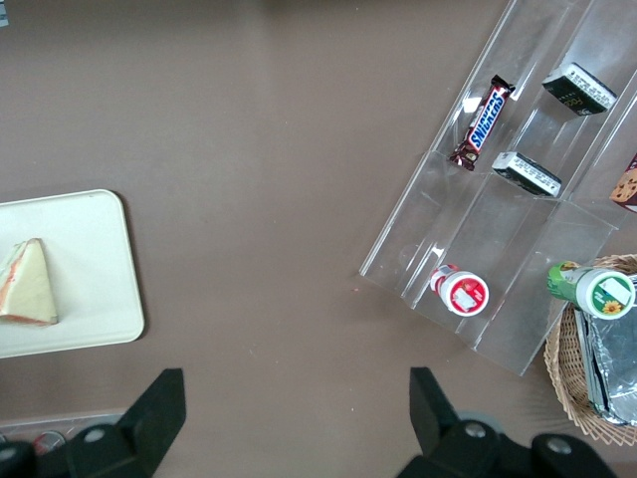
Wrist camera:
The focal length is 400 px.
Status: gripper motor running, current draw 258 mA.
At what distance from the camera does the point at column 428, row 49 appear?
59.4 cm
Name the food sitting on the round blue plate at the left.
The plate is rectangular and white; it holds a sandwich.
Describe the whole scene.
A brownish-grey surface holds a pale rectangular plate with a triangular sandwich at the left and a clear divided organizer with a few packaged items at the right. A wicker basket with a green-and-white container and a silvery package sits at the right edge. Black gripper parts show along the bottom.
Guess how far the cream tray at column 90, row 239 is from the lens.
62.7 cm
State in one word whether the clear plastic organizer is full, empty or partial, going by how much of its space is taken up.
Partial
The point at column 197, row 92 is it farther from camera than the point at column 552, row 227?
Yes
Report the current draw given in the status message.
The current draw is 258 mA.
